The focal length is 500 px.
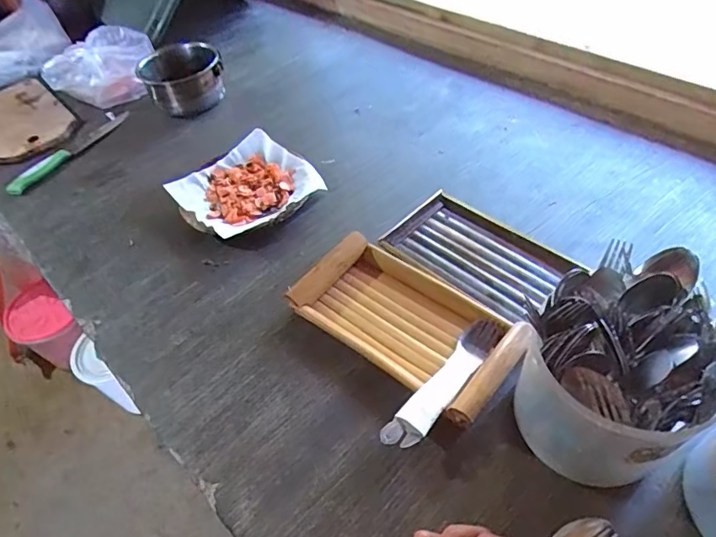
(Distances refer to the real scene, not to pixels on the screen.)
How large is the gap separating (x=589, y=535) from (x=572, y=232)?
37.1 centimetres

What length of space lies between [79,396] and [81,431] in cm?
12.9

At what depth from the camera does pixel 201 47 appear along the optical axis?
3.041 ft

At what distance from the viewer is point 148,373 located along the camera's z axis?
22.26 inches

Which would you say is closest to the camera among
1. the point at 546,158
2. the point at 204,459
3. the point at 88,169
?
the point at 204,459

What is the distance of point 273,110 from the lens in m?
0.903

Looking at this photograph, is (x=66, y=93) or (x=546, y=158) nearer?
(x=546, y=158)

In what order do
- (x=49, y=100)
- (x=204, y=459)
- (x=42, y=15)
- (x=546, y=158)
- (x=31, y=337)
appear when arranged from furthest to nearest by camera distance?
1. (x=31, y=337)
2. (x=42, y=15)
3. (x=49, y=100)
4. (x=546, y=158)
5. (x=204, y=459)

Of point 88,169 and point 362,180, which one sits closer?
point 362,180

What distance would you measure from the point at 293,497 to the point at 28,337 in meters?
1.423

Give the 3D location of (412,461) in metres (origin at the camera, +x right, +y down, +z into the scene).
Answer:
(0.052, 0.184, 0.473)

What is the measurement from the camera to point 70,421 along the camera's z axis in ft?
5.243

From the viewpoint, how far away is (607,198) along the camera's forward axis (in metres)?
0.672

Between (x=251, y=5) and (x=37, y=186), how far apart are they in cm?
63.8

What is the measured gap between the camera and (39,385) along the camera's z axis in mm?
1731

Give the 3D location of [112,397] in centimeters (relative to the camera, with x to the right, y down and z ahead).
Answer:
(-74.5, 39.3, 150.6)

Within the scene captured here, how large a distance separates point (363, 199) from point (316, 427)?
34.0cm

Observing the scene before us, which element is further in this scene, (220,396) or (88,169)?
(88,169)

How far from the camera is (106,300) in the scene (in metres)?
0.633

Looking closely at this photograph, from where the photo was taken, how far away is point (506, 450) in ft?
1.558

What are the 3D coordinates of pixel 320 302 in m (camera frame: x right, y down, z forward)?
(-0.045, 0.041, 0.594)

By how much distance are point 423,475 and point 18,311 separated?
63.02 inches

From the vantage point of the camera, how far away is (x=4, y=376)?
5.761 feet
